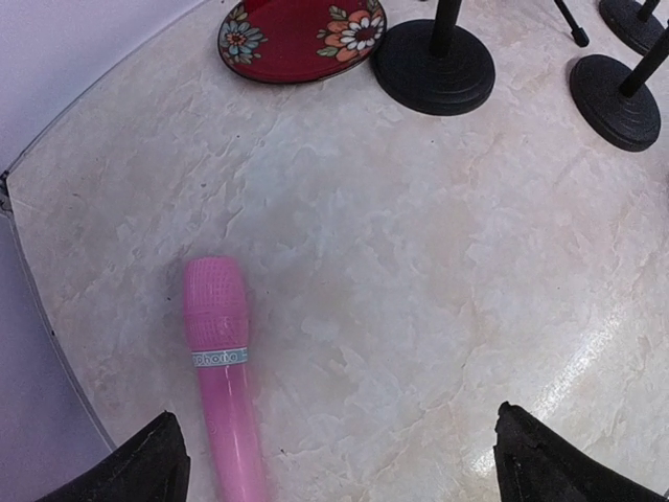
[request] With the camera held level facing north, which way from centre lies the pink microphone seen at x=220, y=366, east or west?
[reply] west
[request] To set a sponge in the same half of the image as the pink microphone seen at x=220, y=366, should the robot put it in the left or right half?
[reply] left
